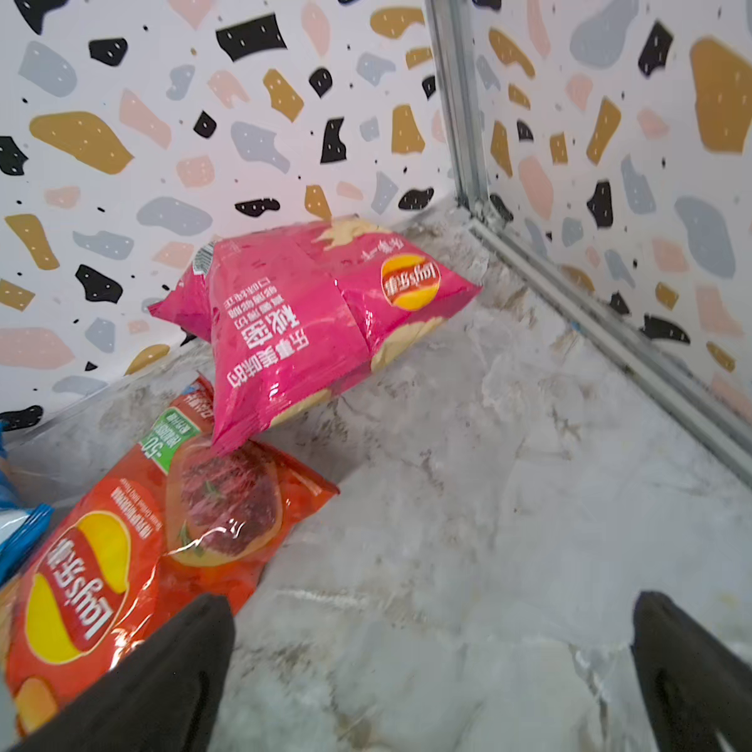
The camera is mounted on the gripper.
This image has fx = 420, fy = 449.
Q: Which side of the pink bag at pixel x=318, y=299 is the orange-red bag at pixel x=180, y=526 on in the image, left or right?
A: Left
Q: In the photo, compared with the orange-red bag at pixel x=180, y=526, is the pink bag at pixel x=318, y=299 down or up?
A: Up
